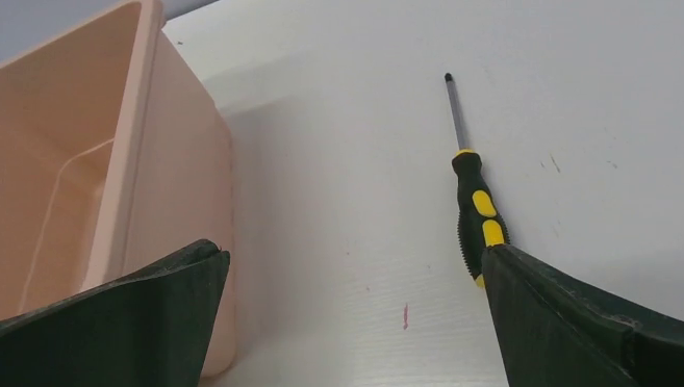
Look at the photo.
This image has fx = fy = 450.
| the bin at <187, 147> range from camera | 33.0 centimeters |
| farther from viewpoint the screwdriver at <475, 209> vs point <261, 3> | Point <261, 3> |
| sensor-to-point <303, 225> distance | 35.4 centimeters |
| point <150, 212> depth from viewpoint | 25.7 centimeters |
| farther target (point <437, 252>, point <288, 37>) | Point <288, 37> |
| point <462, 314> z-depth | 26.9 centimeters |
| depth to point <673, 84> | 29.7 centimeters |
